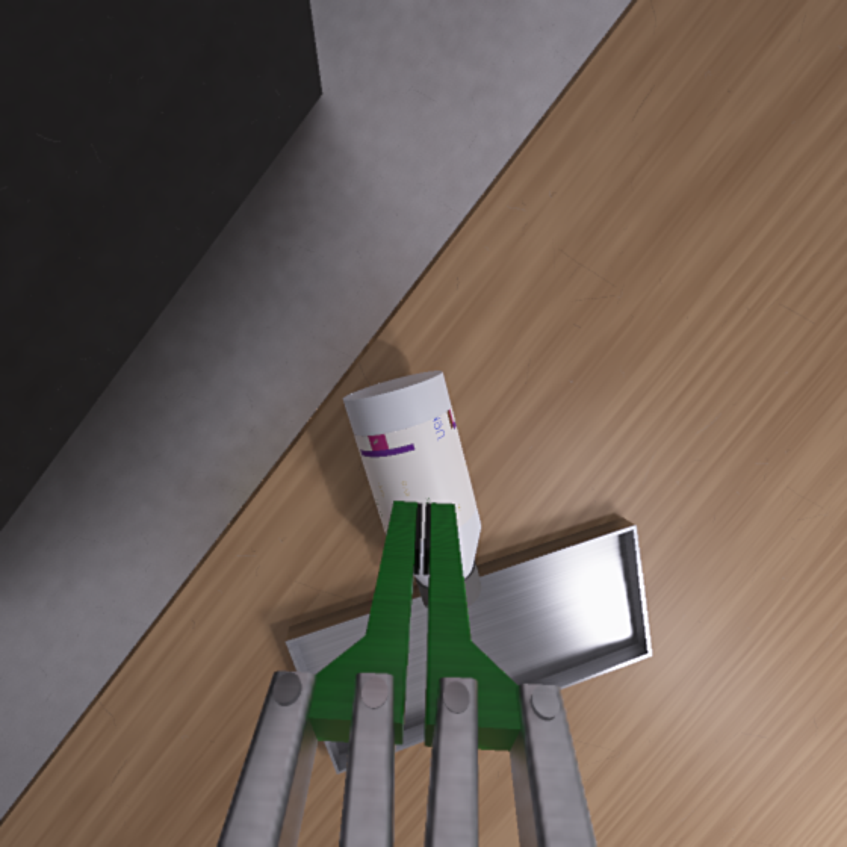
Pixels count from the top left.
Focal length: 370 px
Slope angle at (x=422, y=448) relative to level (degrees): 8°
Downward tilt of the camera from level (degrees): 75°
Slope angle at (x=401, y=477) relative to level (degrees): 21°
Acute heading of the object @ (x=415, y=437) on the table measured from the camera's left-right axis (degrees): 75°
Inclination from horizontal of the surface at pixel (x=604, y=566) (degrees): 0°
